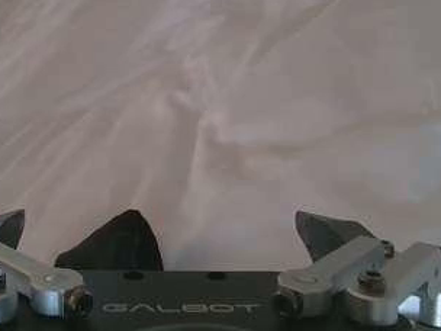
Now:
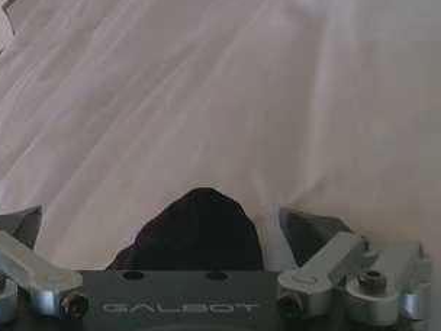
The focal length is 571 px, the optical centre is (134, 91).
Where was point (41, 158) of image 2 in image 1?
out of view
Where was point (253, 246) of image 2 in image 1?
[159, 257]
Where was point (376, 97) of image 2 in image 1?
[237, 175]
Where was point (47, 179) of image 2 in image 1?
out of view
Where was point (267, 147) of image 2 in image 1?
[161, 197]
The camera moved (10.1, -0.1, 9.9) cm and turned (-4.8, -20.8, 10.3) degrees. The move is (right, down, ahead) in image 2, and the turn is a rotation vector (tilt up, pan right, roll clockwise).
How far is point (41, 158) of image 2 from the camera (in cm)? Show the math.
Match in image 1: out of view, so can't triangulate
Estimated depth ≈ 45.5 cm
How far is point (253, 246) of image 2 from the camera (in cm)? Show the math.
Match in image 1: (159, 257)
Lens distortion: small
Without the rotation = (159, 257) rotated by (4.8, 20.8, -10.3) degrees = (405, 192)
Disparity in x = 405 − 253 = 152 px
Pixels from centre = 405 − 134 = 271 px
Depth = (focal length × move right − pixels from centre × move ahead) ÷ disparity = (571 × 10.1 − 271 × 9.9) ÷ 152 = (5767.1 − 2682.9) ÷ 152 = 3084.2 ÷ 152 = 20.3 cm
